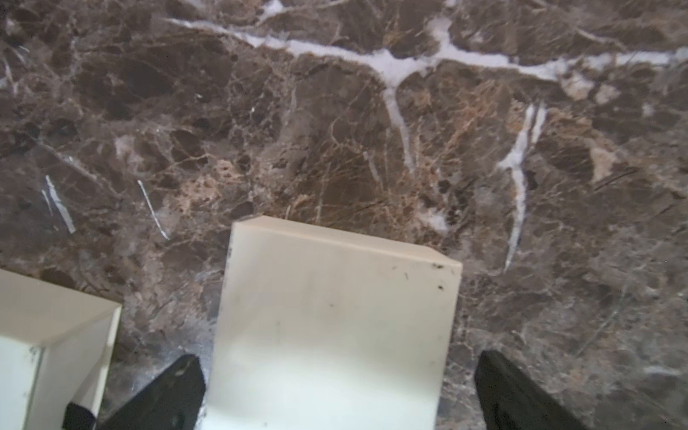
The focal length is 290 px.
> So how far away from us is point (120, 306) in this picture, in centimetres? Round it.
Roughly 13 centimetres.
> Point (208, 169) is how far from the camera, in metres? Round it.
0.13 metres from the camera.
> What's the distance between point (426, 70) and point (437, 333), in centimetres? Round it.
Looks like 10 centimetres.
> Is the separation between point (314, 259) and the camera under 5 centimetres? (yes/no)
no
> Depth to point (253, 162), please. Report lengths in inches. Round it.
The camera is 5 inches from point (253, 162).
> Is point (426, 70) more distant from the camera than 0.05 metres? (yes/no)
yes
